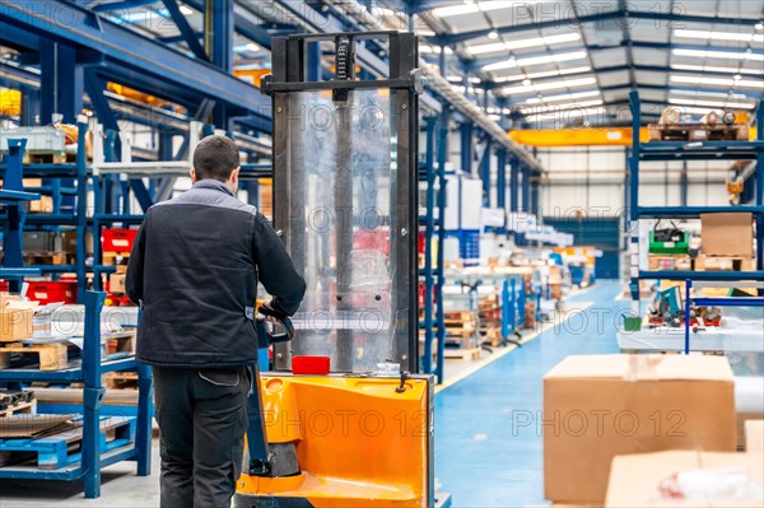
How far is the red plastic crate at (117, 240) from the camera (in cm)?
853.9
